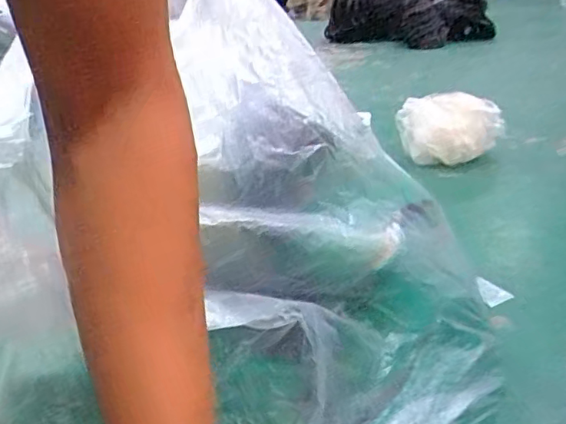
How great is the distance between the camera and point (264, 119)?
0.43 meters

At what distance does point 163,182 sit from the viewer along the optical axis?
25.7 centimetres

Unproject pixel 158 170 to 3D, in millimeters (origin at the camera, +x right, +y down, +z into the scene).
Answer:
(-57, -19, 256)

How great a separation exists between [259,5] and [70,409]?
1.293ft

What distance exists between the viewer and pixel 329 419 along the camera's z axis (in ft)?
1.31

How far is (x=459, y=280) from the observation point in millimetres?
557

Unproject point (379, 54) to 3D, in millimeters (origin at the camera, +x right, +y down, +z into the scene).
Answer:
(475, -770, 2721)

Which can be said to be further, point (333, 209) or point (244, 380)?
point (333, 209)

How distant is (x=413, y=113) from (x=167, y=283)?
1129 millimetres

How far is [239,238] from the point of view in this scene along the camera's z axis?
0.37 meters

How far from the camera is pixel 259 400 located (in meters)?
0.36

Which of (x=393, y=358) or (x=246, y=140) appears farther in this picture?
(x=393, y=358)

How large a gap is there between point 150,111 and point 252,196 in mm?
144

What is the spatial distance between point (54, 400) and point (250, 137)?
0.23 m

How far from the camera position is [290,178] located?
431 mm

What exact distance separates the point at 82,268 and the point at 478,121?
3.733ft

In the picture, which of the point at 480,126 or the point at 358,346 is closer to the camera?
the point at 358,346

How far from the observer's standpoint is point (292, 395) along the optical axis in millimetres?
363

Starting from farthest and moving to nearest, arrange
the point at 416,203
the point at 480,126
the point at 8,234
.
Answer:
the point at 480,126 > the point at 416,203 > the point at 8,234

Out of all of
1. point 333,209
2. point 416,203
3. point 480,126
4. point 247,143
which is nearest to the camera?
point 247,143

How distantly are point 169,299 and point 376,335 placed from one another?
0.842ft

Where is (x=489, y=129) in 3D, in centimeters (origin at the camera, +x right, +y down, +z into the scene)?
(46.3, -18.5, 123.8)

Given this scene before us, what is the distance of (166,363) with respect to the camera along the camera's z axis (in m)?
0.25
